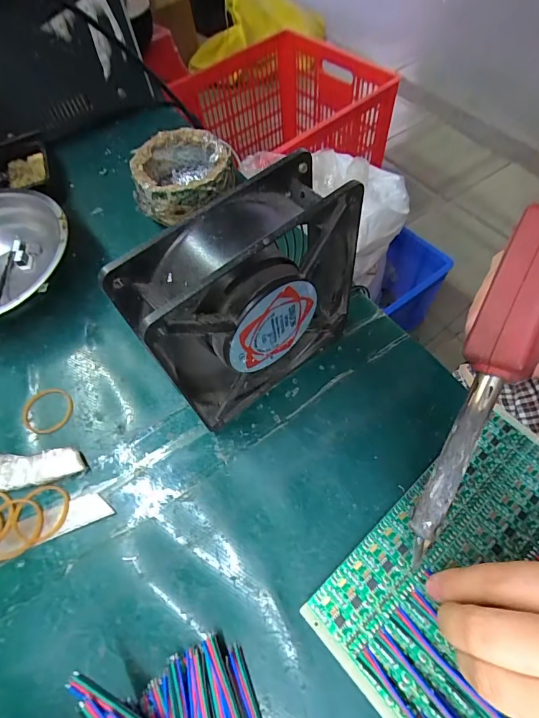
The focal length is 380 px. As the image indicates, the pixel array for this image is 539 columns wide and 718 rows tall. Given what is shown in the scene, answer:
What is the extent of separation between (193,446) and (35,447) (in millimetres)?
104

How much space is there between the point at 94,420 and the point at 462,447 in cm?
22.1

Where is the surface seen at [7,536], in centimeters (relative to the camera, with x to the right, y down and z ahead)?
(-15.4, 10.4, 22.2)

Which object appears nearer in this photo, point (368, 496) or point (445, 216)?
point (368, 496)

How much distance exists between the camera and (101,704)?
6.34 inches

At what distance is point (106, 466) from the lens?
0.786 feet

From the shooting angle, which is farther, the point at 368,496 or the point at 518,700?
the point at 368,496

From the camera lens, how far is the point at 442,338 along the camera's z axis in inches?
42.89

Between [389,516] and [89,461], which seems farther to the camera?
[89,461]

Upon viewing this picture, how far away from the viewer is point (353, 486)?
223 mm

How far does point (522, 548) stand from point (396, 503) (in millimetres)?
65

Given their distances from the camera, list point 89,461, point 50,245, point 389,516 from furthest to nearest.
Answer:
point 50,245 > point 89,461 > point 389,516

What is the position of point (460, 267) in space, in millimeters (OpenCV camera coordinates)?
(590, -281, 1169)

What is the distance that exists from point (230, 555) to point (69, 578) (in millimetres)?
90

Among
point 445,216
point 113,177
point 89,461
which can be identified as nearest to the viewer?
point 89,461

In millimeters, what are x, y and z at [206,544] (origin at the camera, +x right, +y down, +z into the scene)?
(-35, 104, 213)

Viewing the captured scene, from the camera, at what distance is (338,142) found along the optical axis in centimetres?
103.9

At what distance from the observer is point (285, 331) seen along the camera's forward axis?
214mm

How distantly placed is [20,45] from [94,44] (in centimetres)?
5.9

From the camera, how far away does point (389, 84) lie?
1.045 meters

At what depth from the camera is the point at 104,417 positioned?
0.837ft

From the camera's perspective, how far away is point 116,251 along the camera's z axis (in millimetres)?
324
